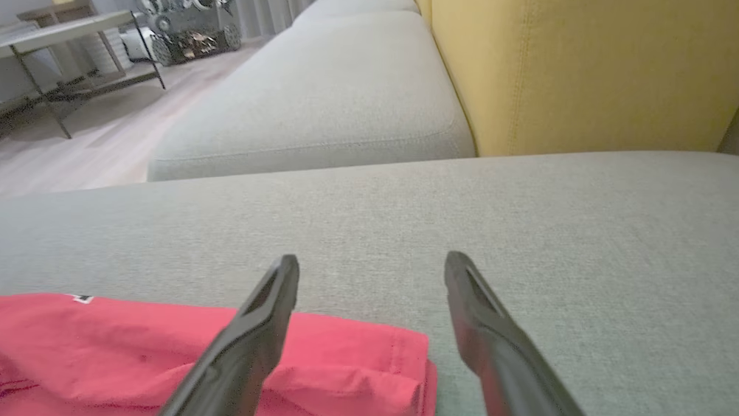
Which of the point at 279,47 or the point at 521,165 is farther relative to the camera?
the point at 279,47

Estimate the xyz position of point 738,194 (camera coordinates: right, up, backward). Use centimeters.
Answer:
(31.6, 1.2, -30.3)

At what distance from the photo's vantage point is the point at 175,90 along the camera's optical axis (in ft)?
7.56

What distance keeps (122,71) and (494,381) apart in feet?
11.78

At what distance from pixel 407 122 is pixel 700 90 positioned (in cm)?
36.4

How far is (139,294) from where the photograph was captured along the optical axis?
0.26 meters

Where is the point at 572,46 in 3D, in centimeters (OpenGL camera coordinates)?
(22.8, 18.1, -41.8)

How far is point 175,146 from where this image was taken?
614 mm

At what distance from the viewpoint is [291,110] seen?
2.062 feet

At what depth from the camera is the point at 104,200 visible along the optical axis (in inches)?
16.48

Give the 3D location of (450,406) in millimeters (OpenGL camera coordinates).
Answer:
(41, -100, -176)

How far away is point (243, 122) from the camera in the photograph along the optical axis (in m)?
0.62

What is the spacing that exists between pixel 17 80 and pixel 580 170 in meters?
2.97

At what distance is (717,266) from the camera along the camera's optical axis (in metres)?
0.23

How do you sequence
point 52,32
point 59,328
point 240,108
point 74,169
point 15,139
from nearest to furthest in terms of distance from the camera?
point 59,328
point 240,108
point 74,169
point 52,32
point 15,139

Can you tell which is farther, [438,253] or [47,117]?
[47,117]

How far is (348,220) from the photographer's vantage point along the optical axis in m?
0.31

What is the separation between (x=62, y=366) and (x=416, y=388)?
0.20 metres

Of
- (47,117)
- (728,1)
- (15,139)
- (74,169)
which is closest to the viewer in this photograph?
(728,1)

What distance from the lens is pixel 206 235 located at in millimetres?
318

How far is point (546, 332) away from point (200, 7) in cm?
356.6

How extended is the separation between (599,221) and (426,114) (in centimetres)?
36.0

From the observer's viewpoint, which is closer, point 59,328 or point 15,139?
point 59,328
